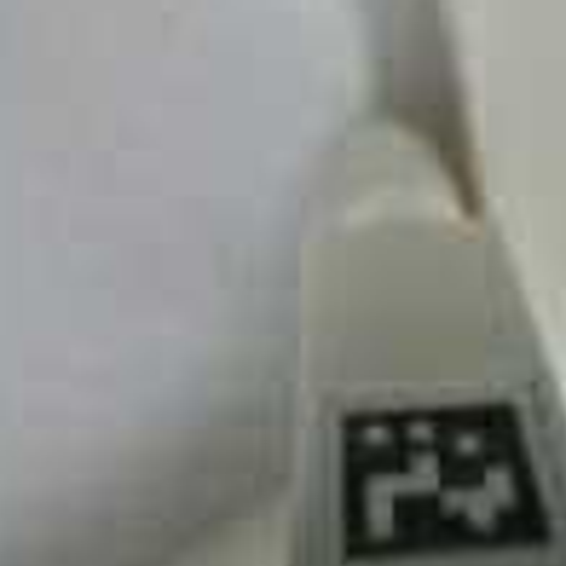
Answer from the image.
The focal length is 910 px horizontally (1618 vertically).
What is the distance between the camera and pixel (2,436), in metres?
Approx. 0.18 m
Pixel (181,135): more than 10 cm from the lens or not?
Yep
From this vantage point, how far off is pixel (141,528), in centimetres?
Approx. 19 cm
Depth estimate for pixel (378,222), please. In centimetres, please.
Approx. 15 cm
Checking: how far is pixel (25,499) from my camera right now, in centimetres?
Approx. 19 cm
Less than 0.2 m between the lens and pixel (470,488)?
Yep
